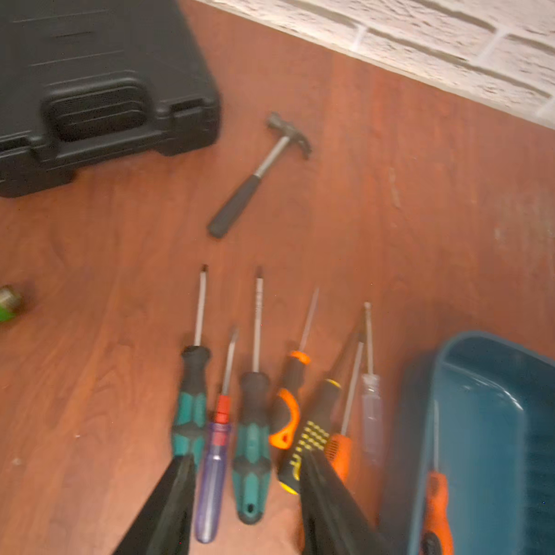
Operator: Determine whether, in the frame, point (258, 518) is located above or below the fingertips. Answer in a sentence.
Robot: In the frame, point (258, 518) is below the fingertips.
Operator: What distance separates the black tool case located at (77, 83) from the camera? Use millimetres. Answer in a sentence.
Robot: From the lens, the black tool case located at (77, 83) is about 285 mm away.
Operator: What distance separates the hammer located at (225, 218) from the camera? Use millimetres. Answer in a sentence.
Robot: From the lens, the hammer located at (225, 218) is about 335 mm away.
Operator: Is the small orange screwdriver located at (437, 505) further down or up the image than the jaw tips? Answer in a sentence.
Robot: In the image, the small orange screwdriver located at (437, 505) appears further down.
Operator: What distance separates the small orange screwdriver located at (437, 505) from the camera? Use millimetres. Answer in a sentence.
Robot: From the lens, the small orange screwdriver located at (437, 505) is about 270 mm away.
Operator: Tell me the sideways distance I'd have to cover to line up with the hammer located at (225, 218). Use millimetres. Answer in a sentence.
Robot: To be in line with the hammer located at (225, 218), the fingertips should slide 30 mm left.
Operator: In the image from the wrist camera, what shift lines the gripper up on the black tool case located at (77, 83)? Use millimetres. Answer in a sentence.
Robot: To point right at the black tool case located at (77, 83), I need to shift 161 mm left and 110 mm up.
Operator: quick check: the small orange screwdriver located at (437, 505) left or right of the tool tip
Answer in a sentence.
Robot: Aligning the TCP with the small orange screwdriver located at (437, 505) requires a shift to the right.
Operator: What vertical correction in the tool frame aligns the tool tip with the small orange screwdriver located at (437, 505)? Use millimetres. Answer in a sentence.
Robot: Aligning the fingers with the small orange screwdriver located at (437, 505), as seen in the wrist camera, takes a vertical move of 198 mm down.
